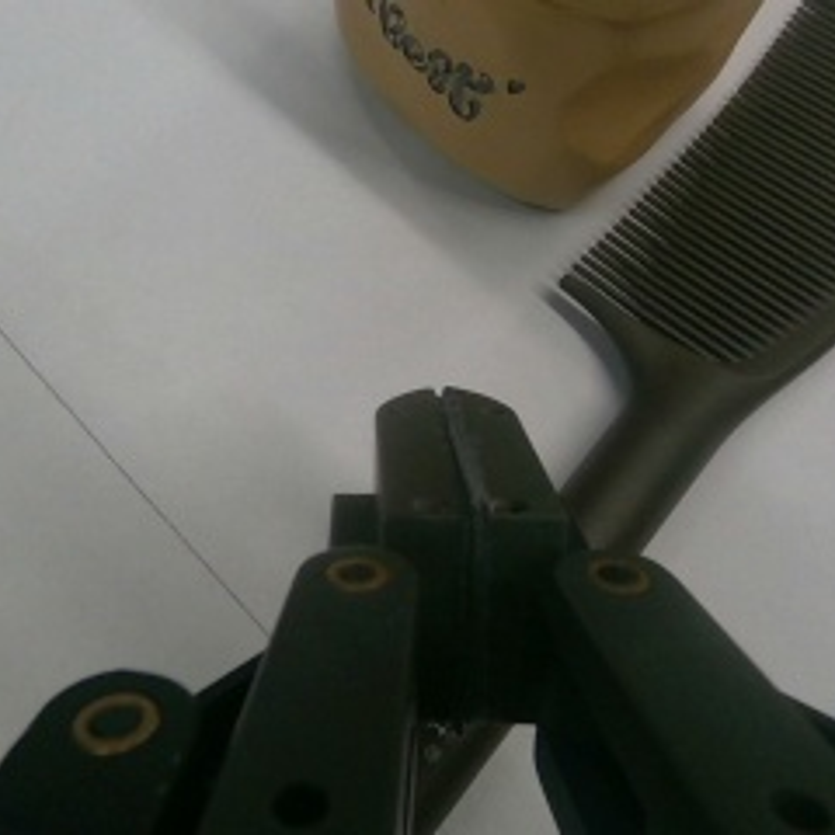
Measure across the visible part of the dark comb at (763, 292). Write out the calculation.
Actual size ≈ 4.9 cm
Endpoints: (648, 192), (826, 348)
Apparent size = sqrt((826 - 648)^2 + (348 - 192)^2) = 237 px
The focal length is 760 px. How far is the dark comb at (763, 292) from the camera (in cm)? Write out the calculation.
Distance = focal length * actual size / apparent size = 760 * 4.9 / 237 = 15.7 cm
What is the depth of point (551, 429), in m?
0.157
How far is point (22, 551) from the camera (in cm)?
15.3
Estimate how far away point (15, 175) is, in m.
0.174
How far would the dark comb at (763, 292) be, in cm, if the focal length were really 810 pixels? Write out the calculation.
Distance = focal length * actual size / apparent size = 810 * 4.9 / 237 = 16.7 cm
